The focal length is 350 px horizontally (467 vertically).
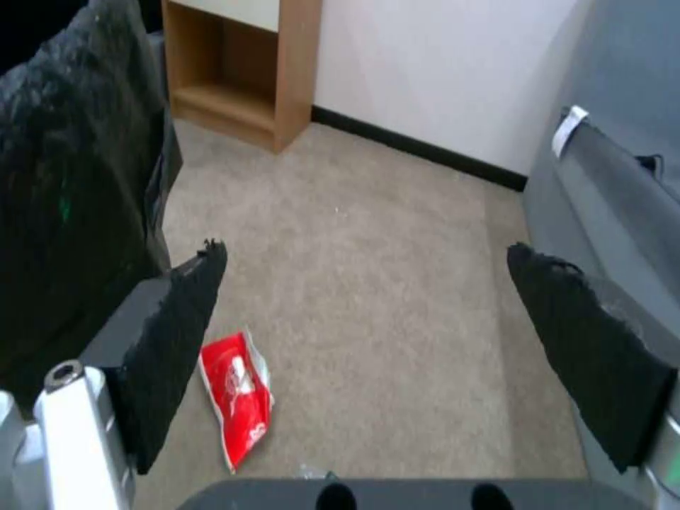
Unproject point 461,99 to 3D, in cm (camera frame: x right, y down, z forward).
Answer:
(41.6, -40.5, 119.2)

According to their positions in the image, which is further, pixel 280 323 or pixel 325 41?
pixel 325 41

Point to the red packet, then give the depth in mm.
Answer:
(236, 397), 479 mm

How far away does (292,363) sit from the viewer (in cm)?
58.3

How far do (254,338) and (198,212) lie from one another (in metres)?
0.344

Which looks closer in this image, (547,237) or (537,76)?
(547,237)

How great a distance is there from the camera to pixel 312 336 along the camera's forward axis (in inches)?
24.73

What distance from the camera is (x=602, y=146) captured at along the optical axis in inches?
26.72

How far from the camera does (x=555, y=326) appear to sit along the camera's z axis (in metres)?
0.097

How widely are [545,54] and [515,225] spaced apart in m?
0.411

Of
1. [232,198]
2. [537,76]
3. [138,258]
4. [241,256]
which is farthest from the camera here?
[537,76]

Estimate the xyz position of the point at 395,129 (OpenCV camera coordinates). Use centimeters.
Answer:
(20.5, -35.7, 129.8)

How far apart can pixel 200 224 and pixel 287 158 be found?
1.281ft

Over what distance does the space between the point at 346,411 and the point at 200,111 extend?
3.035 ft

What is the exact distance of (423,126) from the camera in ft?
4.150

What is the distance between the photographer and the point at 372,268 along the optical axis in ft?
2.611

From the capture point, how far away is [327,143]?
124.4 cm

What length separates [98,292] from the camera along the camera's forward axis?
27.6cm
